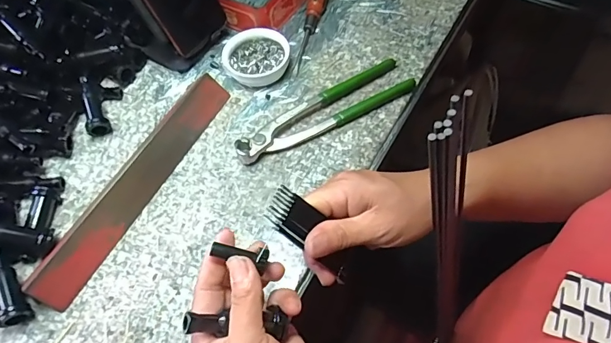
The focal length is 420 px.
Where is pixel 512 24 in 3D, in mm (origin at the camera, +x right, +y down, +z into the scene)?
(559, -396, 1136)

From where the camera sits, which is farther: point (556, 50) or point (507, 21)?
point (556, 50)

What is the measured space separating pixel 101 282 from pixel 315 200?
208mm

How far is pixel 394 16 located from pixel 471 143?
59.5 centimetres

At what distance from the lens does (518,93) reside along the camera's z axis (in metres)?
1.386

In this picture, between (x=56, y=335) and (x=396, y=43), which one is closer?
(x=56, y=335)

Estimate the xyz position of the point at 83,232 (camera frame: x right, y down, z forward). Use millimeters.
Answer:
(-194, 53, 368)

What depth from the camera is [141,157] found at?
1.337 feet

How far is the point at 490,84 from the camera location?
0.943 meters

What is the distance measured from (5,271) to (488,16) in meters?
1.151

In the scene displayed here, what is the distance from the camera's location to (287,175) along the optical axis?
1.351 feet

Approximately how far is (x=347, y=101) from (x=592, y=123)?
22.8cm

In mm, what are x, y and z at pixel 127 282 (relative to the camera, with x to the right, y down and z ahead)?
(-154, 96, 365)

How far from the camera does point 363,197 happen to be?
302 mm

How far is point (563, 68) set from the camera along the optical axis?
1320mm

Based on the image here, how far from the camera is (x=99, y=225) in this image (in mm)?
377

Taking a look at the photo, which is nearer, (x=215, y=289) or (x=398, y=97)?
(x=215, y=289)

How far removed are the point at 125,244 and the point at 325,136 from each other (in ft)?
0.712

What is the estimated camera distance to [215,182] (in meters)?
0.412

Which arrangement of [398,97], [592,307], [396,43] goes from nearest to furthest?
[592,307] → [398,97] → [396,43]

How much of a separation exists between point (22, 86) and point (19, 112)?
0.028m

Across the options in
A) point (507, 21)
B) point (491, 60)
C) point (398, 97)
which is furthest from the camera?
point (491, 60)

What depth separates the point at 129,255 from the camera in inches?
14.86
